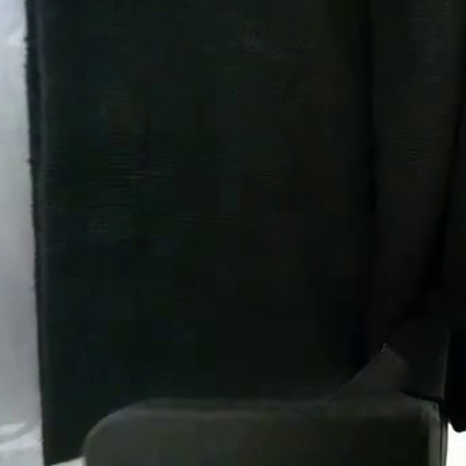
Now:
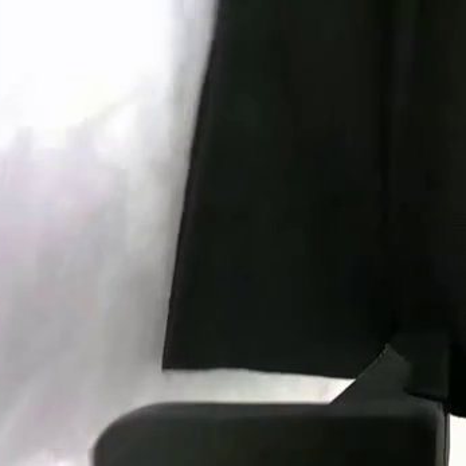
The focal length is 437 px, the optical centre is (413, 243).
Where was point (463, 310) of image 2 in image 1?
on the gripper
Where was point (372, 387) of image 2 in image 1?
on the gripper
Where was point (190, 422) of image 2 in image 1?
on the gripper
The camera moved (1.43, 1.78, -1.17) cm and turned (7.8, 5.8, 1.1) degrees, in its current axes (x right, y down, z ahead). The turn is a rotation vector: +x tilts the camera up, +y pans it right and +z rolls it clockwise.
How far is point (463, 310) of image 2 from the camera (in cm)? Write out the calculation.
Match in image 1: it moves with the camera, so can't triangulate
Depth by eye: about 9.3 cm
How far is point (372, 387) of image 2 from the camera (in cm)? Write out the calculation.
Match in image 1: it moves with the camera, so can't triangulate
Depth by eye: about 6.2 cm
